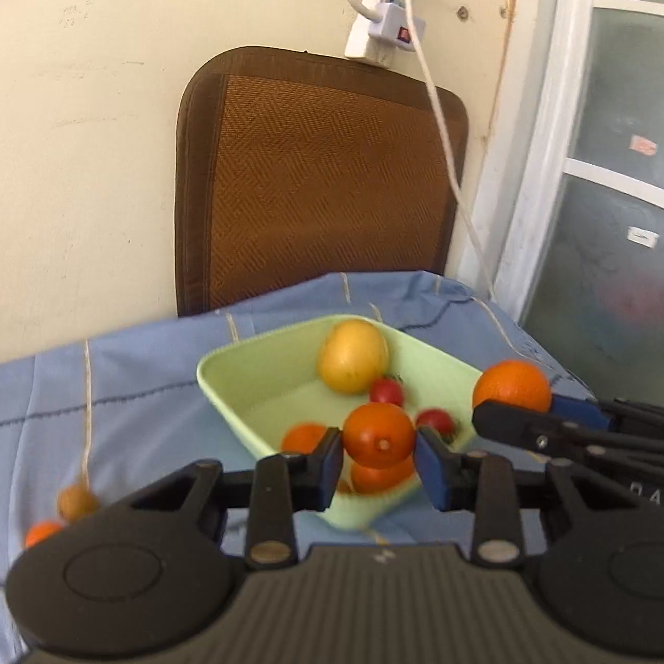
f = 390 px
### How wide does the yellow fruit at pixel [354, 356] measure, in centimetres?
6 cm

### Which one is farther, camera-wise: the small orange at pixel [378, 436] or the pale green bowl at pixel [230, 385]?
The pale green bowl

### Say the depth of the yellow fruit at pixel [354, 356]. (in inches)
12 in

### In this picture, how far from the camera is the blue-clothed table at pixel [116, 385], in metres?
0.28 m

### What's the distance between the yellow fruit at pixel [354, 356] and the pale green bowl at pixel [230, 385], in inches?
4 in

